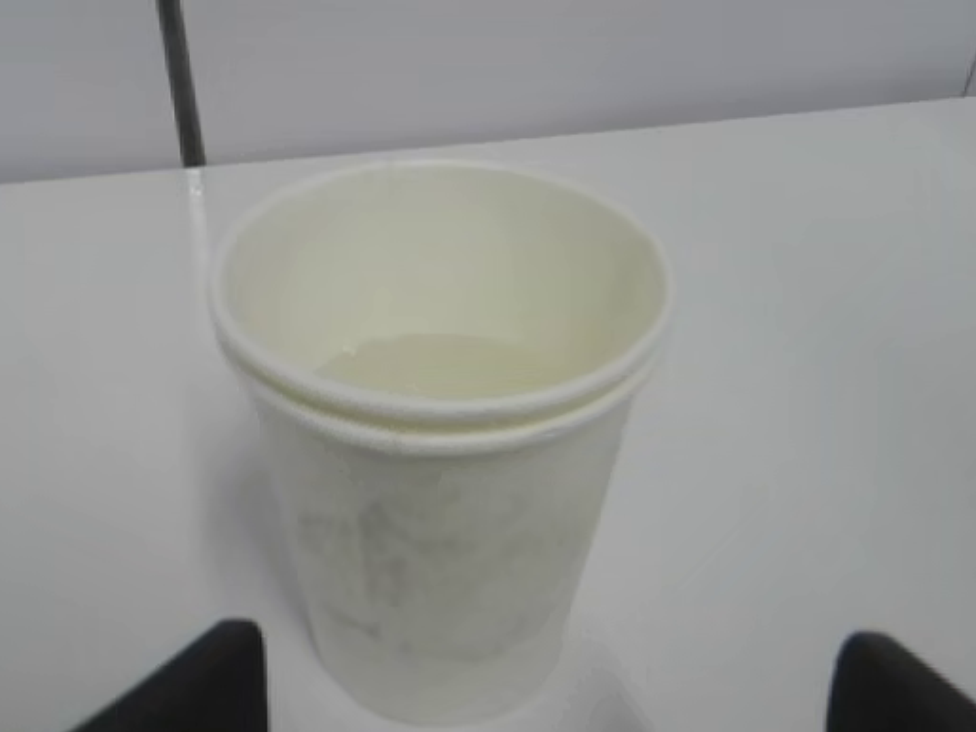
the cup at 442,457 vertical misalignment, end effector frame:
1.1 in up.
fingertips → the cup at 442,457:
1.2 in.
